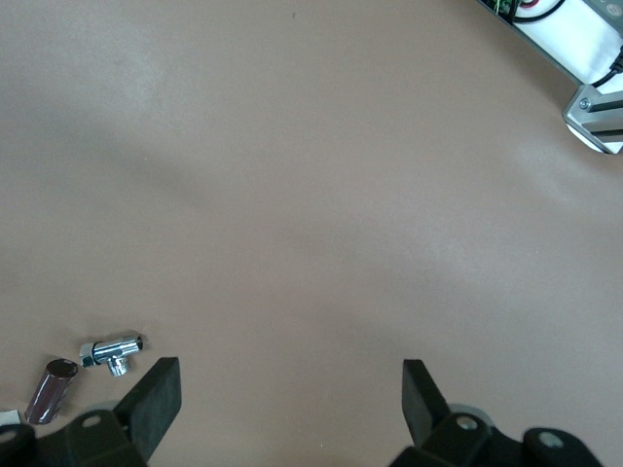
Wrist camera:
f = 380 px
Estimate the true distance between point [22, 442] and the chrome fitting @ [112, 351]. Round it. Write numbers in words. thirty-three centimetres
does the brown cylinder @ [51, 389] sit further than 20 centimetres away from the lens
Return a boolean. true
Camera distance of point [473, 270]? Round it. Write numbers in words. forty-four centimetres
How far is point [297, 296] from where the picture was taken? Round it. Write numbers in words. forty-two centimetres
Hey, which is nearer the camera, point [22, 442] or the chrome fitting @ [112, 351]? point [22, 442]
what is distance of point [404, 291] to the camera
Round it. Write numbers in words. forty-three centimetres
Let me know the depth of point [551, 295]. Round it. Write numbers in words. forty-six centimetres
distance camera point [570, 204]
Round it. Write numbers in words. forty-three centimetres
